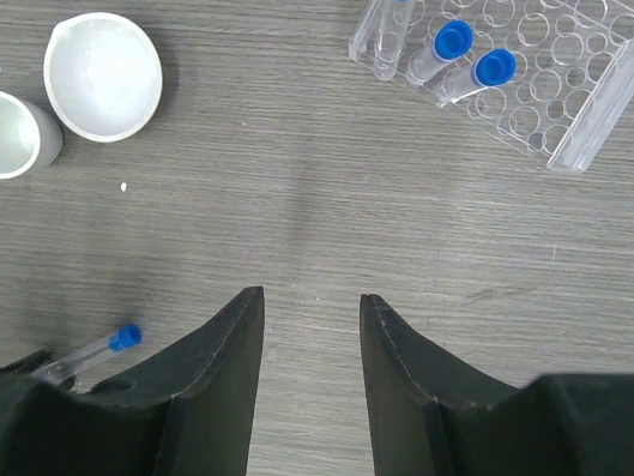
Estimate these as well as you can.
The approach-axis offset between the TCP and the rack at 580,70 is 0.15 metres.
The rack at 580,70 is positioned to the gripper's right.
